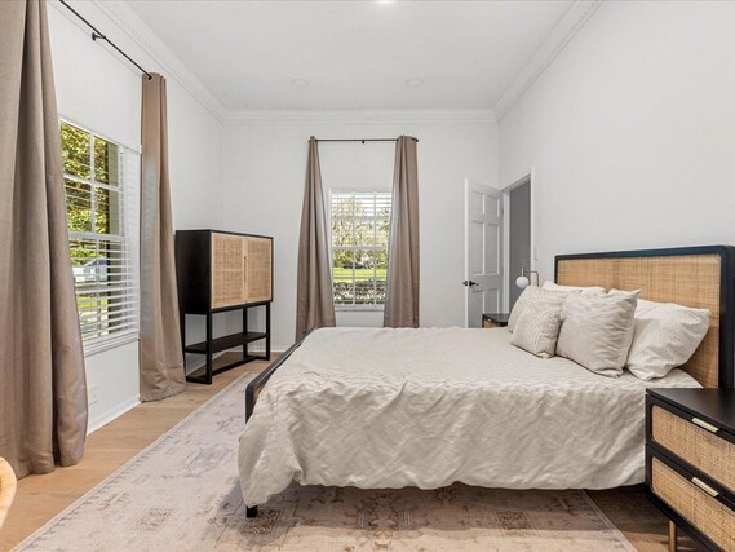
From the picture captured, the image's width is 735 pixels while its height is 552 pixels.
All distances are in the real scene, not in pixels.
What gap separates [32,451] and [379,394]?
6.10 feet

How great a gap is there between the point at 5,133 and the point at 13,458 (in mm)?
1581

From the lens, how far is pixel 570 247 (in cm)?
321

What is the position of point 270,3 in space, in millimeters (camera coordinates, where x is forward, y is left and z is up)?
(2920, 662, 1867)

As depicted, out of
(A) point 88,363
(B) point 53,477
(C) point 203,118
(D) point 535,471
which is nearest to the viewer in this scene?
(D) point 535,471

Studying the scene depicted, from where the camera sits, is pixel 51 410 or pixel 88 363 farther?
pixel 88 363

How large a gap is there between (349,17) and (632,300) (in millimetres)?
2647

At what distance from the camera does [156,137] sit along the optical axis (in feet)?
11.2

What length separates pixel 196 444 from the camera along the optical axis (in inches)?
101

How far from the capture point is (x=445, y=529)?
1752mm

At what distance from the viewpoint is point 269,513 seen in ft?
6.11

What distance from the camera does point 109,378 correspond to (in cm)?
302

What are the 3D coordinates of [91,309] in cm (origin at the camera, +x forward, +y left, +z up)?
(291, 188, -23)

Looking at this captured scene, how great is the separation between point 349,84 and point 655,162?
290cm

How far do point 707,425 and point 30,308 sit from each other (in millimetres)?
2926

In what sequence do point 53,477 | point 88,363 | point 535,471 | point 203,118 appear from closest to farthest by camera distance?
point 535,471
point 53,477
point 88,363
point 203,118

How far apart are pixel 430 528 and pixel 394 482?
0.77 feet

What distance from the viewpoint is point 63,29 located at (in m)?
2.59

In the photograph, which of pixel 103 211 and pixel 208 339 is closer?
pixel 103 211

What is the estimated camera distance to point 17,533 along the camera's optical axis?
68.6 inches

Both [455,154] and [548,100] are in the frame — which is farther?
[455,154]

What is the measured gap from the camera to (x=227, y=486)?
2080mm

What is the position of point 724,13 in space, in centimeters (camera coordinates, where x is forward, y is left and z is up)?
(181, -153, 112)
